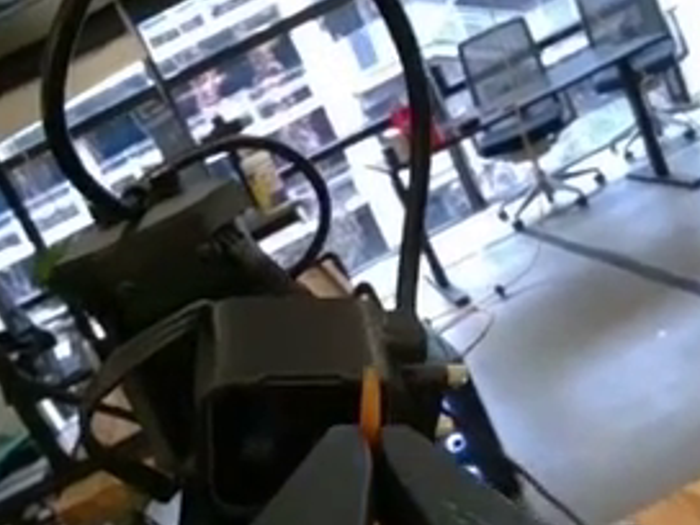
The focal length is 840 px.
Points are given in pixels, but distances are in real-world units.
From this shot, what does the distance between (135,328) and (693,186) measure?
14.631ft

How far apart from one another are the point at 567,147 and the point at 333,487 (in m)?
4.794

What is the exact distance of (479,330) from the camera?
3801 mm

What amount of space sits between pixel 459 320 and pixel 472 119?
1.260m

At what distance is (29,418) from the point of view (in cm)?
172.1

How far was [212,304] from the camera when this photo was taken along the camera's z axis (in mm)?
224

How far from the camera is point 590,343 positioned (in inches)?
124.56

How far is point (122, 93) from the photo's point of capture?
15.086ft

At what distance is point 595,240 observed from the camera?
13.871ft

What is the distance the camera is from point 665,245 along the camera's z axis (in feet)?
12.302

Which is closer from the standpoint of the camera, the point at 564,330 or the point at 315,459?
the point at 315,459

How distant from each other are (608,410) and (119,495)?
5.454 feet

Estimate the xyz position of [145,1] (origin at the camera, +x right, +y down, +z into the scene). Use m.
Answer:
(-1.096, -1.386, 4.546)

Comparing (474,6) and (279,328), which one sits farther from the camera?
(474,6)

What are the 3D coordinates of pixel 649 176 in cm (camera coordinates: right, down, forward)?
(163.8, -46.4, 474.4)

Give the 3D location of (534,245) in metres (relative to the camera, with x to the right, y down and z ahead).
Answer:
(0.970, -0.081, 4.545)

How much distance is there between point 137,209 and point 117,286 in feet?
0.089

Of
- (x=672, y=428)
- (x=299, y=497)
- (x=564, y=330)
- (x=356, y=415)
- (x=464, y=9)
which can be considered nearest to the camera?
(x=299, y=497)

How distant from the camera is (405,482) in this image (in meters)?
0.088

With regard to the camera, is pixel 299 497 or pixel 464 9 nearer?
pixel 299 497

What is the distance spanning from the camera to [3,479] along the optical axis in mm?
1816

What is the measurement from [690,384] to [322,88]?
2697mm

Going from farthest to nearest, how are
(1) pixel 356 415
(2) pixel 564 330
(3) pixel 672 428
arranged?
1. (2) pixel 564 330
2. (3) pixel 672 428
3. (1) pixel 356 415
